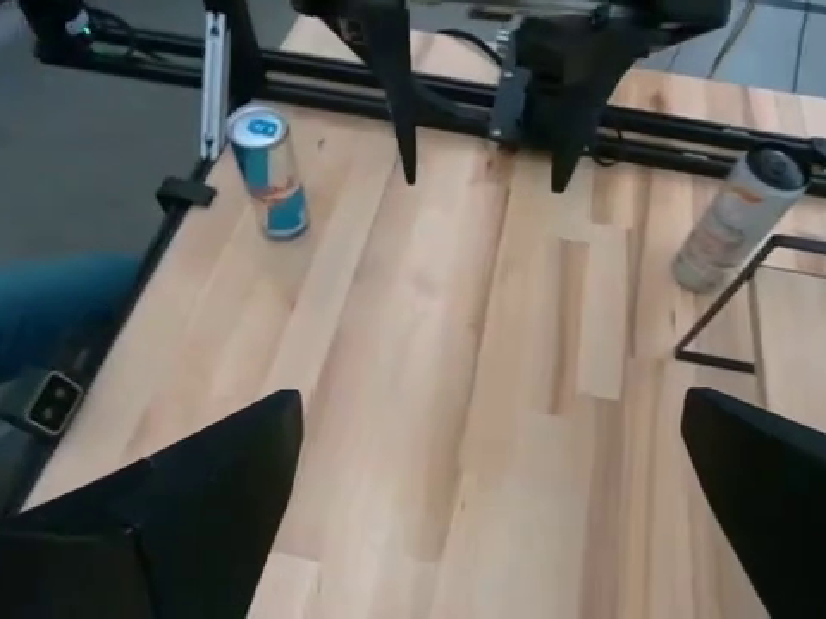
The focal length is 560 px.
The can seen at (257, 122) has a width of 5 centimeters.
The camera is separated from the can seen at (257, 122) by 49 centimeters.
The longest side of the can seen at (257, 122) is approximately 14 centimeters.
